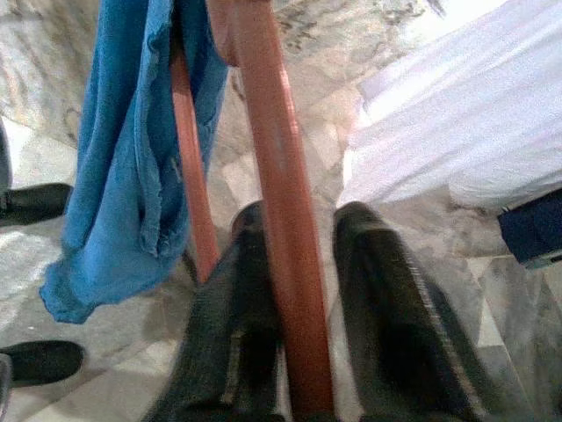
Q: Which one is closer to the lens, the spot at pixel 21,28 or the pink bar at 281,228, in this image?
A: the pink bar at 281,228
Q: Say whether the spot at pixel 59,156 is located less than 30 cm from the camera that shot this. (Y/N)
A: N
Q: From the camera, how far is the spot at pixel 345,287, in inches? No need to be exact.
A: 3 in
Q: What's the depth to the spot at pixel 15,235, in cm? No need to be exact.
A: 63 cm
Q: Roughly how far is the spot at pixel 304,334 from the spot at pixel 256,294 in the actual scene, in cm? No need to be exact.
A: 1 cm
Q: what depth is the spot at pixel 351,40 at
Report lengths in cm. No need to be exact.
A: 109 cm
